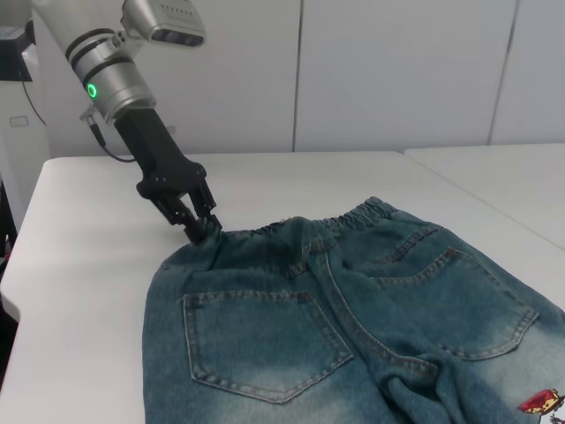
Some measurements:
How far away from the viewer does the white wall at 397,70 sit?
=> About 875 millimetres
distance from camera to point 142,58?
=> About 779 millimetres
For the log: distance between point 142,58 and point 323,57?
=> About 273 millimetres
how far away is the bunched waistband at 291,230 from the camera in this shot
=> About 532 millimetres
Which is closer: point 323,57, point 117,115?
=> Point 117,115
Say how far point 166,344 is from the white wall at 397,70.
=> About 638 millimetres
